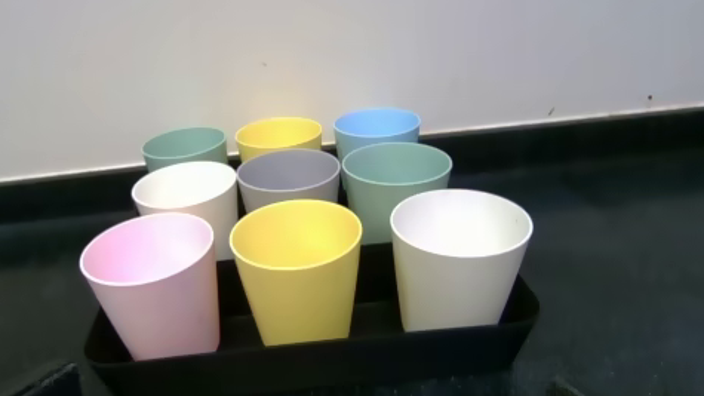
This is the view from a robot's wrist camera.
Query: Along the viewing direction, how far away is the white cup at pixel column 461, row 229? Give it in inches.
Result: I'd estimate 12in.
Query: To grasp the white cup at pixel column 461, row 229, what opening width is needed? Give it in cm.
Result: It's about 6cm across.
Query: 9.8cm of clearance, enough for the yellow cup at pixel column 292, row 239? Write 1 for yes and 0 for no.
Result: 1
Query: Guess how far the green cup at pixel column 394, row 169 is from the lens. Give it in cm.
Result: It's roughly 37cm from the lens.
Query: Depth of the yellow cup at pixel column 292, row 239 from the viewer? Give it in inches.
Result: 12in or so.
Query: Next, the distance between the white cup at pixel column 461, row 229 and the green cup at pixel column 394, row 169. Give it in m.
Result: ~0.09m
